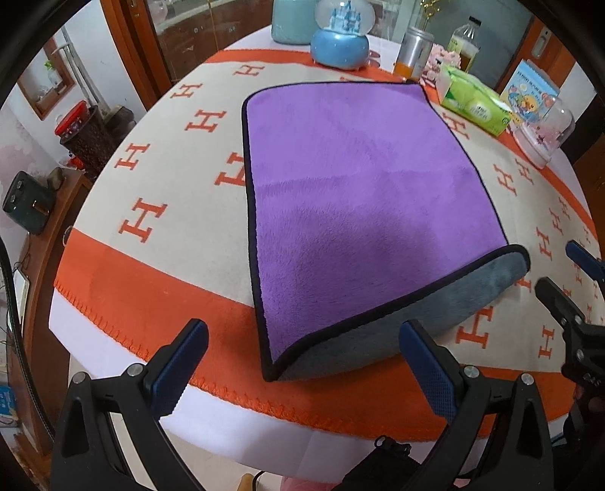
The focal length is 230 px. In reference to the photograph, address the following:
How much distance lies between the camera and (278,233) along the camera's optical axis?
19.0 centimetres

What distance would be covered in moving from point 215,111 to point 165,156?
9.1 centimetres

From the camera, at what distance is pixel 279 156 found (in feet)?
0.710

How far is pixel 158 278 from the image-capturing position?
0.178 metres

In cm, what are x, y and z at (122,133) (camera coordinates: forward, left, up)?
(91.4, 104.8, 72.1)

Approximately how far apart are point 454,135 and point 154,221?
39.7 cm

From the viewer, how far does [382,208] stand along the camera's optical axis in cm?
20.0

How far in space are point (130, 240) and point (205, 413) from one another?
7.00 inches

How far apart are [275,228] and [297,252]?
28 mm

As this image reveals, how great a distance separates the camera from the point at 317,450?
137 mm

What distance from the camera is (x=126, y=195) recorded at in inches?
8.12

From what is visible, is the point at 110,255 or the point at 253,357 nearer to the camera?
the point at 253,357

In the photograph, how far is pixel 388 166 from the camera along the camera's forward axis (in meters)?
0.217

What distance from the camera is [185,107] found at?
10.09 inches

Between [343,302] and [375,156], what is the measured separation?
0.510ft

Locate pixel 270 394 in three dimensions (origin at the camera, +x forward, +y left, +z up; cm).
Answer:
(15.2, 2.3, -10.4)

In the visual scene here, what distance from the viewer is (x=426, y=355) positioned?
0.081m

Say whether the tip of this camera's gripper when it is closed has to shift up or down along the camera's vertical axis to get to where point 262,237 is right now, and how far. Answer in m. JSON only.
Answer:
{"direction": "up", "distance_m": 0.050}

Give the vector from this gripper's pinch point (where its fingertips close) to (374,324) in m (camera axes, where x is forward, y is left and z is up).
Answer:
(0.023, -0.052, -0.014)

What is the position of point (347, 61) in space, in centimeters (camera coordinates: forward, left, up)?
(27.4, -7.5, 31.7)

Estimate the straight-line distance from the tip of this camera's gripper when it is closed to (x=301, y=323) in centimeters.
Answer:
3.9

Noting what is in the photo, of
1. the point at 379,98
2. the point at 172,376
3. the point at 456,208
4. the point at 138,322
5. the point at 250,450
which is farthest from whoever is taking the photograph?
the point at 379,98

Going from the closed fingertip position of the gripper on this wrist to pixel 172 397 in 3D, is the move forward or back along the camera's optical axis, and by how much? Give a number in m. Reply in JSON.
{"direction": "back", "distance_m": 0.062}

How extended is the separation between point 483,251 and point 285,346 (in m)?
0.219

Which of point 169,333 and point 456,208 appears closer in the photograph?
point 169,333

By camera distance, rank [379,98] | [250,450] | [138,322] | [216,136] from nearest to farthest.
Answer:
[250,450] → [138,322] → [216,136] → [379,98]
